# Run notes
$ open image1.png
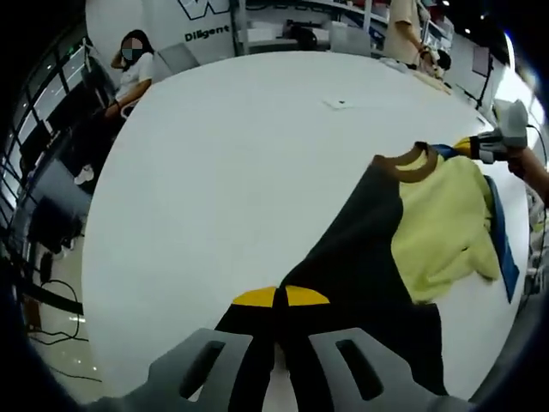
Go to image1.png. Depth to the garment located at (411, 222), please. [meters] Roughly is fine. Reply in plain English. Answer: Looking through the camera, the garment located at (411, 222) is about 0.13 metres away.
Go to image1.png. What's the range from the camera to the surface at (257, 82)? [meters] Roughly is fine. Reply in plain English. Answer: The camera's distance to the surface at (257, 82) comes out to 0.35 metres.
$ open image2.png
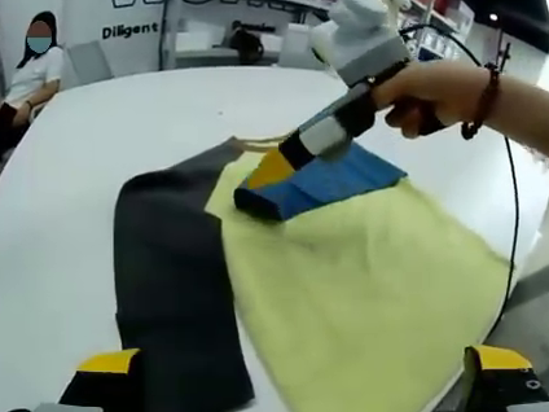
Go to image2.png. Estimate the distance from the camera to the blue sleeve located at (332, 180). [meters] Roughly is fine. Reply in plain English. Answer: The range from the camera to the blue sleeve located at (332, 180) is 0.38 metres.
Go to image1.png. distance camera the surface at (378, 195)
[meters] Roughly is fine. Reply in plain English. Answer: The distance between the lens and the surface at (378, 195) is 0.15 metres.
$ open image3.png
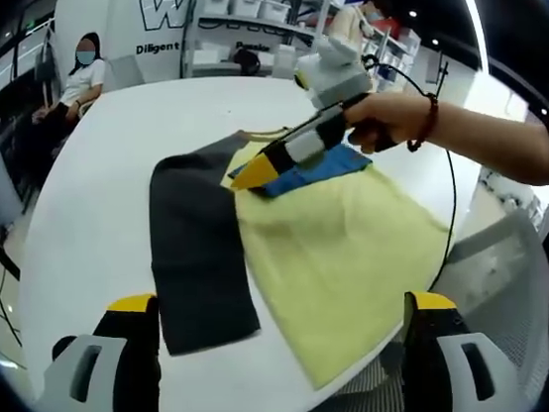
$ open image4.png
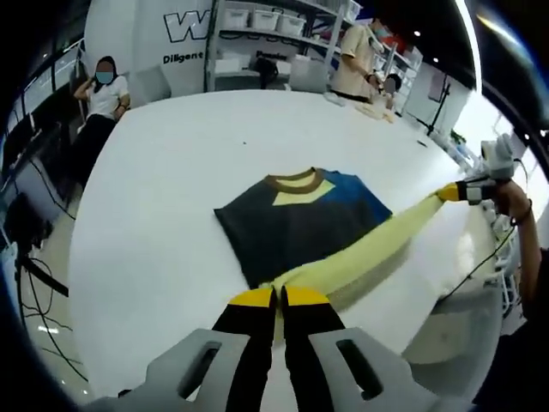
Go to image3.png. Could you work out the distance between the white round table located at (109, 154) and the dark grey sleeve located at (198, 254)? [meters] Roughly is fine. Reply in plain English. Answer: The distance of the white round table located at (109, 154) from the dark grey sleeve located at (198, 254) is about 0.31 metres.
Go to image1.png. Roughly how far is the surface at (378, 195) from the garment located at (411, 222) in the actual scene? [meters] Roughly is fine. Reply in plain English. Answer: distance from the surface at (378, 195) to the garment located at (411, 222) is roughly 0.04 metres
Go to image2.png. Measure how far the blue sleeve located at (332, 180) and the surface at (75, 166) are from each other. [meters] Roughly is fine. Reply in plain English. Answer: distance from the blue sleeve located at (332, 180) to the surface at (75, 166) is roughly 0.40 metres
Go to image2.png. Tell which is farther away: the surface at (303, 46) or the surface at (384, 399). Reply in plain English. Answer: Of the pair the surface at (303, 46) and the surface at (384, 399), the one farther out is the surface at (303, 46).
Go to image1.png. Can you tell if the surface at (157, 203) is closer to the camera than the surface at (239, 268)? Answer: no
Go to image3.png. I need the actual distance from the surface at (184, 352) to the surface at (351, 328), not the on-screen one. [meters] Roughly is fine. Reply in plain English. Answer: Taking depth into account, the surface at (184, 352) and the surface at (351, 328) are 0.16 metres apart.
